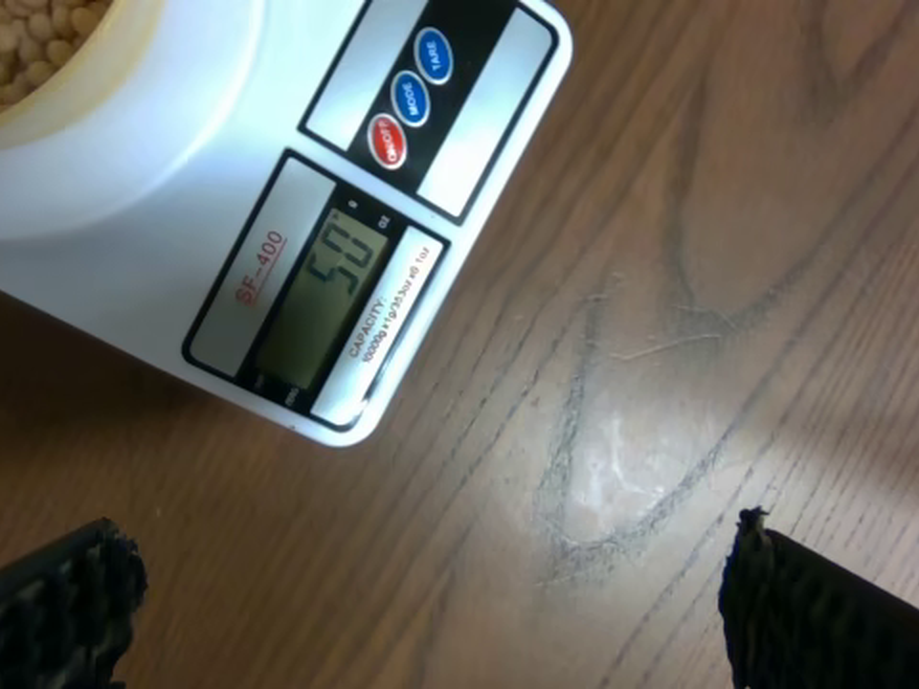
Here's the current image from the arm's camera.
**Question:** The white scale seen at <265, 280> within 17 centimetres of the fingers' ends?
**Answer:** Yep.

